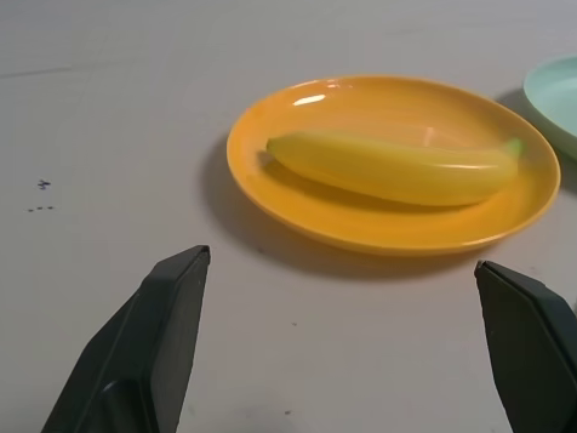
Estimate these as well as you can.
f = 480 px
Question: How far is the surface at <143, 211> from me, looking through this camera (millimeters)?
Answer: 278mm

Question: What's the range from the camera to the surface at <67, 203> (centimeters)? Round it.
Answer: 29cm

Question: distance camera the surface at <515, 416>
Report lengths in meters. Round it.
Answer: 0.10m

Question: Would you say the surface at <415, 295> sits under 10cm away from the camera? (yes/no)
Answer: no

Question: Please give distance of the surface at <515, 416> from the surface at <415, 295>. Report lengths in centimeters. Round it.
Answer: 12cm

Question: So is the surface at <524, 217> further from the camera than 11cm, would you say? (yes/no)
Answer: yes

